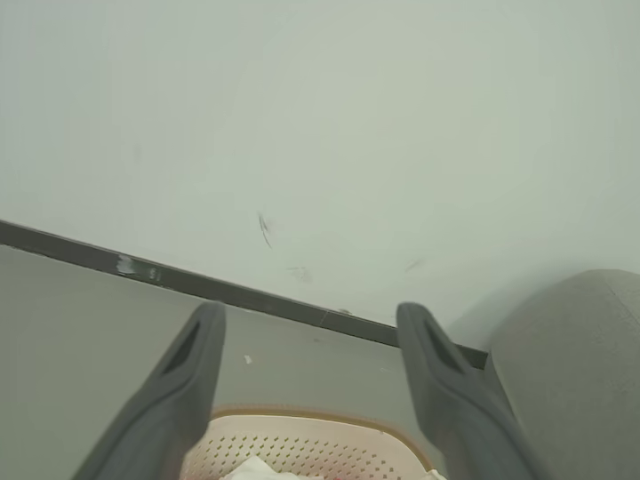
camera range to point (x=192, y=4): 50.7 cm
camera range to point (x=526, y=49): 52.7 cm
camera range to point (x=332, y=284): 74.7 cm
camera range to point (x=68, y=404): 52.6 cm
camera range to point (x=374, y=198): 65.0 cm
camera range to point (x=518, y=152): 60.1 cm
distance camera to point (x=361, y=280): 74.1 cm
